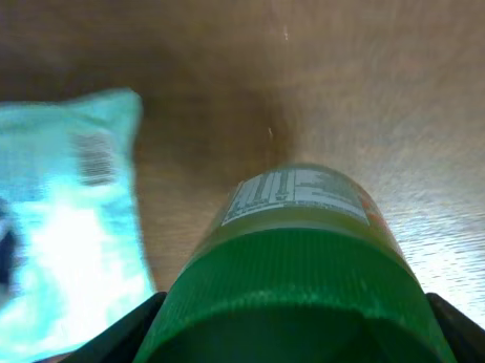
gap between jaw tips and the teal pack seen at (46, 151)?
110 mm
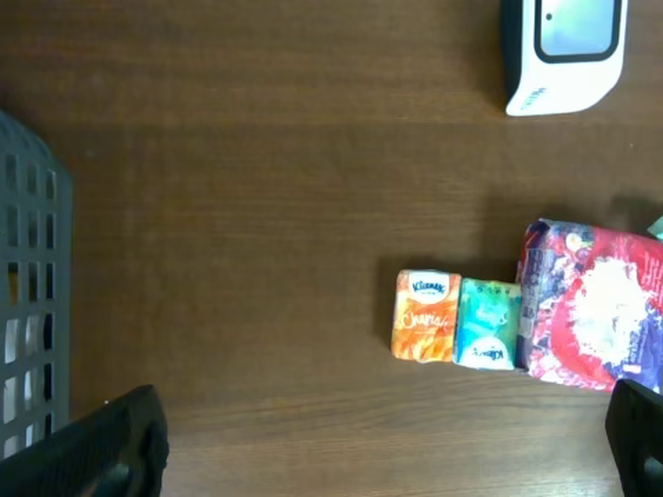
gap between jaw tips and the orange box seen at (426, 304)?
288 mm
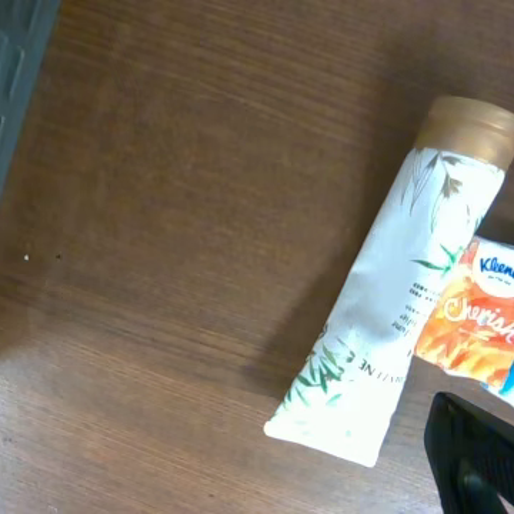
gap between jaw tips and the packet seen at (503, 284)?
230 mm
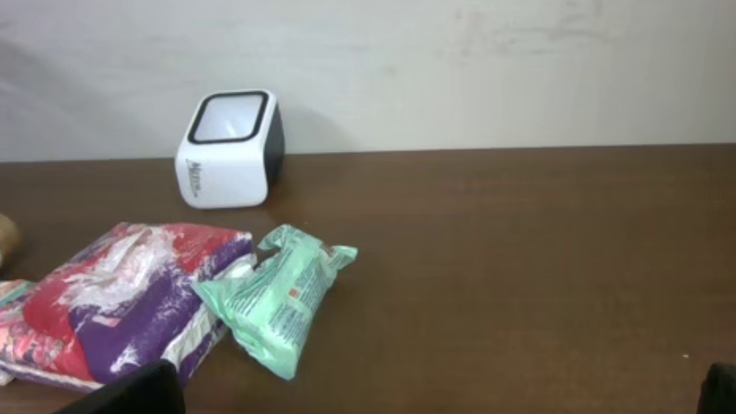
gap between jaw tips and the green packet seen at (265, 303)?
261 mm
